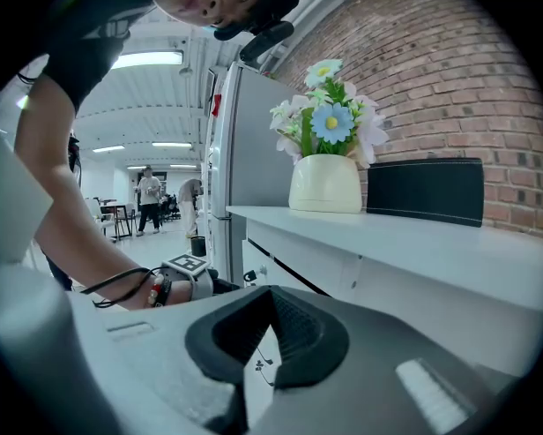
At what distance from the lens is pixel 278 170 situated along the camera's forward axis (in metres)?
0.67

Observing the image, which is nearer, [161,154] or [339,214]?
[339,214]

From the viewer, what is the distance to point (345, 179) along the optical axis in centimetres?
14.9

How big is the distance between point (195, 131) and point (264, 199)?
3.51 metres

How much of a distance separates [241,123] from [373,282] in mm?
712

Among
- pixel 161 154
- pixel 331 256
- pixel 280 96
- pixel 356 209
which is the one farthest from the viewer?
pixel 161 154

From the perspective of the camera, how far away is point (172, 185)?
9.819 feet

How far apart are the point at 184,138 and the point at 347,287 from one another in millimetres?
4143

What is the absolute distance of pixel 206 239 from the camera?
99.9 centimetres

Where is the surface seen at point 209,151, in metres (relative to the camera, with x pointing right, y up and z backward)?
(-0.499, 0.536, -0.962)

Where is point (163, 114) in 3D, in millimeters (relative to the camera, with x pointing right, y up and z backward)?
(-2292, 2221, -1955)

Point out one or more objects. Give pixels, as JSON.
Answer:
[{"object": "black box", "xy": [424, 191]}]

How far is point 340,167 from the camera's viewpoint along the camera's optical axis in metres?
0.15

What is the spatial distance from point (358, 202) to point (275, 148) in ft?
1.99

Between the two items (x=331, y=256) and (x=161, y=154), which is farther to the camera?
(x=161, y=154)

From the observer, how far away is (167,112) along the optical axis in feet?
6.38

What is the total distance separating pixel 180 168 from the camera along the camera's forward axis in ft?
10.00

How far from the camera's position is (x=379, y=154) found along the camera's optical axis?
49.2 cm
